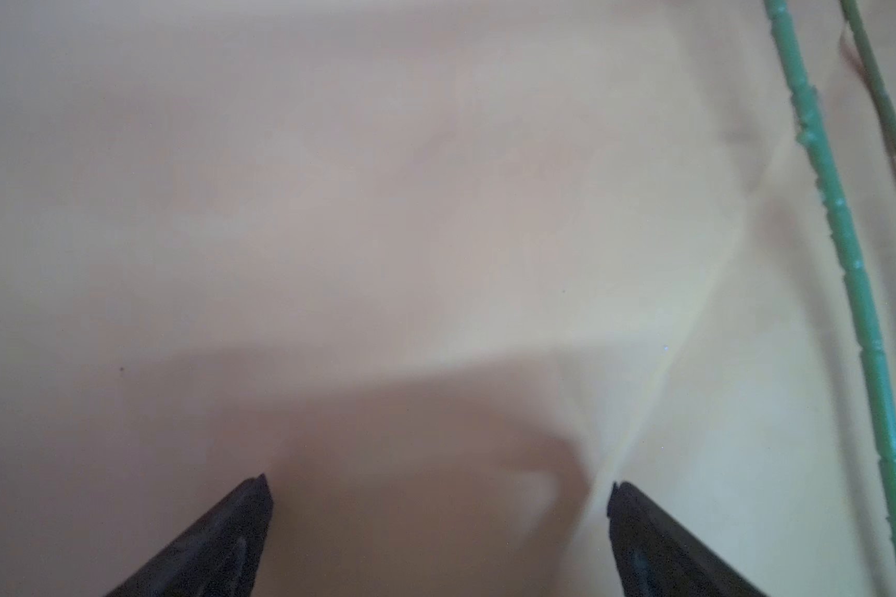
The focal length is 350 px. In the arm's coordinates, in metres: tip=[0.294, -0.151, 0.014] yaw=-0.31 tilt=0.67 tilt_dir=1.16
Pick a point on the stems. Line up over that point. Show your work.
Stems: pixel (842, 257)
Spot straight below the gripper: (430, 495)
Error right in the picture ≈ 0.141 m
Error up in the picture ≈ 0.068 m
Picture right, in the arm's axes = (cos(yaw), sin(yaw)) = (cos(-0.31), sin(-0.31)) = (0.952, -0.305)
Picture up, in the arm's axes = (-sin(yaw), cos(yaw)) = (0.305, 0.952)
Move = error right × picture right + error up × picture up = 0.141 × (0.952, -0.305) + 0.068 × (0.305, 0.952) = (0.155, 0.022) m
New position = tip + move = (0.294, -0.151) + (0.155, 0.022) = (0.449, -0.129) m
Distance to move = √(0.155² + 0.022²) = 0.157 m
Lined up to begin with (within 0.02 m)? 0.157 ≥ 0.02, so no
